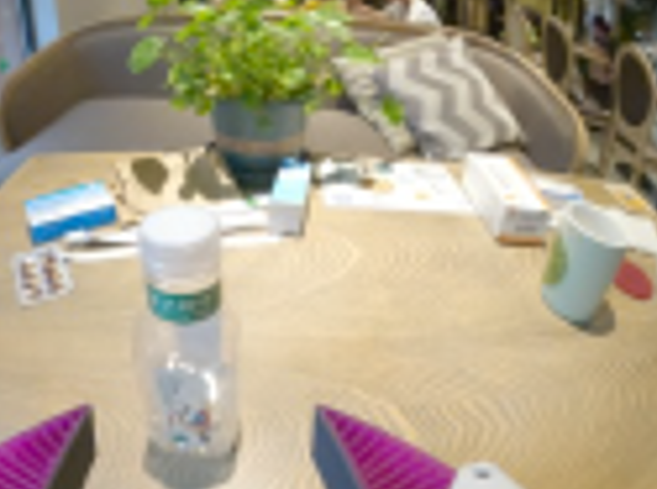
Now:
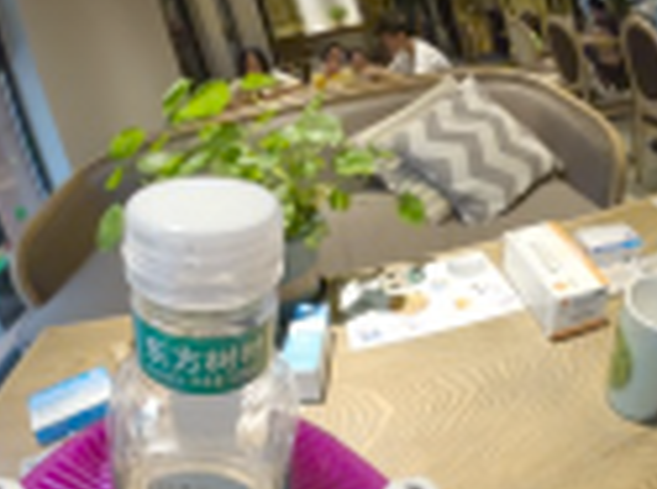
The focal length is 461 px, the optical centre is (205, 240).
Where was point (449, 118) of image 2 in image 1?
[431, 66]
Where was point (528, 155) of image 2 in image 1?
[496, 119]
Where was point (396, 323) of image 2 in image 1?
[366, 196]
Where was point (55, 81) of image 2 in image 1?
out of view
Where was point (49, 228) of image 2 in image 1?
[32, 81]
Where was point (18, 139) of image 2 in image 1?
out of view
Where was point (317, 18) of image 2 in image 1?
out of view
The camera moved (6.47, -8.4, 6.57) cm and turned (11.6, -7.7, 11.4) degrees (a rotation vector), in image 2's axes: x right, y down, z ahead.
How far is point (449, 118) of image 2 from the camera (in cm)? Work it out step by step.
Match in image 1: (431, 66)
Lens distortion: too large to triangulate
Depth by eye ~ 116.2 cm
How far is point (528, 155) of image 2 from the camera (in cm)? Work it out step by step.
Match in image 1: (496, 119)
Lens distortion: too large to triangulate
Depth by eye ~ 104.6 cm
